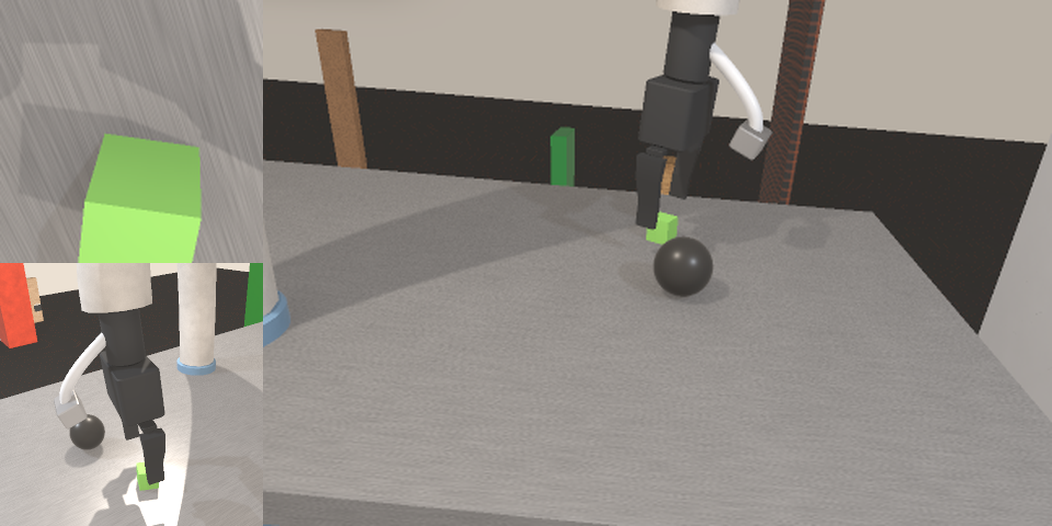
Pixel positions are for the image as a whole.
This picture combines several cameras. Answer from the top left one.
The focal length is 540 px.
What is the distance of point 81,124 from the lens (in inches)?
5.52

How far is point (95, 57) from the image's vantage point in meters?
0.13

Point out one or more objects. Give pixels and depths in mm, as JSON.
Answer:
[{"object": "block", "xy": [139, 224], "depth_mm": 118}]

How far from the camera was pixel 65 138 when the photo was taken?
0.14 m

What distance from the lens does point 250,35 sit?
0.406ft

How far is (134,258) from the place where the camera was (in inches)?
4.83

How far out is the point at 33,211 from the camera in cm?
15.5
